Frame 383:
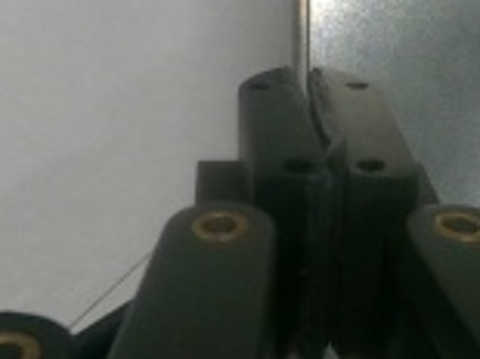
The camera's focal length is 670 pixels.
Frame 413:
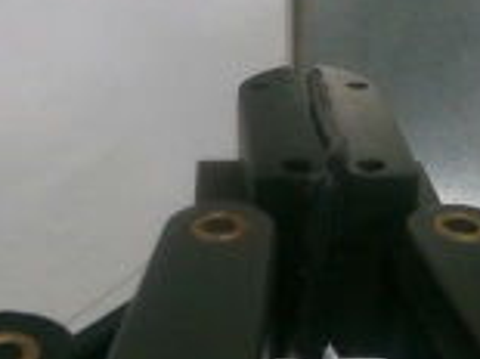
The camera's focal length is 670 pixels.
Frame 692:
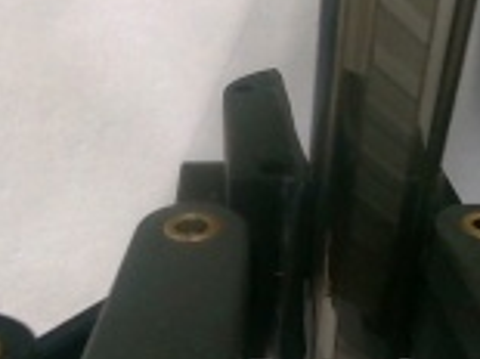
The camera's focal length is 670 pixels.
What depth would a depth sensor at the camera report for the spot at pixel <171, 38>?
22.9 cm

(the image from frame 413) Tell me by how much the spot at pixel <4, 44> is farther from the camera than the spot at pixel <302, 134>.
15.1 cm

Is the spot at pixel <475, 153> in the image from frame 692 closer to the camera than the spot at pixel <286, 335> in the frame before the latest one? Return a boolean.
false

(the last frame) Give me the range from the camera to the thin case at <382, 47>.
6.9 cm

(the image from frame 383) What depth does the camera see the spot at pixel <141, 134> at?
14.9 cm

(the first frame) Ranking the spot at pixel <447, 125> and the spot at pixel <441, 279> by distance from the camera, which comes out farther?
the spot at pixel <447, 125>

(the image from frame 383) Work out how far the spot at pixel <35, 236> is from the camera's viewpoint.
14.0 cm

